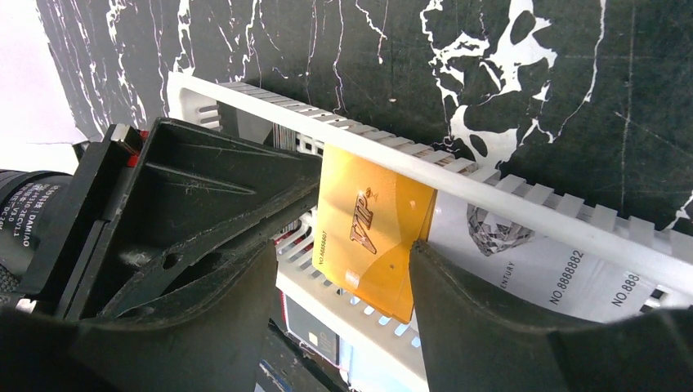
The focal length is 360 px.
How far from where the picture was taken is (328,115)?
174 millimetres

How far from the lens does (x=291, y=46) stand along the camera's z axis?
0.19 meters

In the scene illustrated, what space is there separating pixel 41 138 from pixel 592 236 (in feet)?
2.33

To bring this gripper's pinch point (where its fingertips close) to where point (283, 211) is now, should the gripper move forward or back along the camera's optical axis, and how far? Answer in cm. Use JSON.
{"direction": "forward", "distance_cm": 3.1}

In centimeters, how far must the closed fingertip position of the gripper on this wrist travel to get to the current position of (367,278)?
3.4

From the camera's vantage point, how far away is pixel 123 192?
5.82 inches

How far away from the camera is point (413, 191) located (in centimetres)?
13.9

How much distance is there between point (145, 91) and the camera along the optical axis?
331 millimetres

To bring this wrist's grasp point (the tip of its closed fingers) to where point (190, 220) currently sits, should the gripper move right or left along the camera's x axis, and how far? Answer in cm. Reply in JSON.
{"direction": "left", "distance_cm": 6.8}

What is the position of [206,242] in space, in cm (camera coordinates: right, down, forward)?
(-6.1, 1.8, 15.3)

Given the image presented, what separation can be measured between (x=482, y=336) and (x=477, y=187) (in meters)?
0.05

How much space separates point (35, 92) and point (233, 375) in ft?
2.07

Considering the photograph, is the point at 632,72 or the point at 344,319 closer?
the point at 632,72

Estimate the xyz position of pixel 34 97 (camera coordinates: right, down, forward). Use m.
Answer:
(-0.458, -0.149, 0.513)

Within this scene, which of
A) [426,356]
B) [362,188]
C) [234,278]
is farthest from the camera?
[362,188]

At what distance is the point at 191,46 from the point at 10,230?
0.16 metres

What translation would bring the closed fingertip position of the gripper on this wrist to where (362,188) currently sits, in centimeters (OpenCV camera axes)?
(0.9, -2.4, 0.6)

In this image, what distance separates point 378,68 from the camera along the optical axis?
0.514 ft

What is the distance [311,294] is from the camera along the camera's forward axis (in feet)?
0.63

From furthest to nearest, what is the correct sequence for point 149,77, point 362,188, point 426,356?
point 149,77
point 362,188
point 426,356

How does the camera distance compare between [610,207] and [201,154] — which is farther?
[201,154]

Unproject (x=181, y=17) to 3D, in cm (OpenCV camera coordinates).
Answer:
(-11.5, -12.7, 24.5)

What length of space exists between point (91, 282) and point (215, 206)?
55 millimetres

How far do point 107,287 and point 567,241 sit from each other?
15.9cm

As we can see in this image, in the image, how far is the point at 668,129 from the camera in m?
0.10

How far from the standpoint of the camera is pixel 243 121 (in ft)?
0.78

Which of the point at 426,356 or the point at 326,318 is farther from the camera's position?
the point at 326,318
